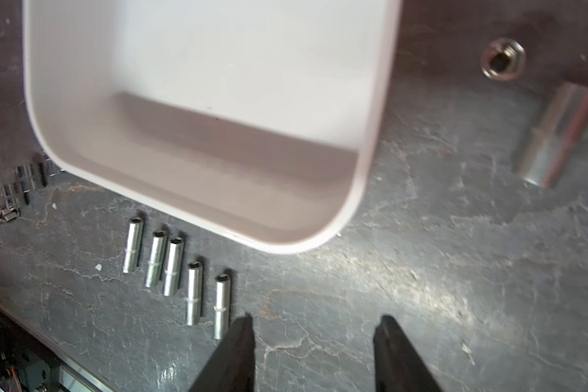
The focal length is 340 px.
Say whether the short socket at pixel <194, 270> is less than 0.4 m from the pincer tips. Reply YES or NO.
YES
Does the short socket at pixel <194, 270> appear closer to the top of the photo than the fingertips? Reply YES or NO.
YES
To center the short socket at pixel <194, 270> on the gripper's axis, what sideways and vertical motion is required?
0.093 m left, then 0.111 m down
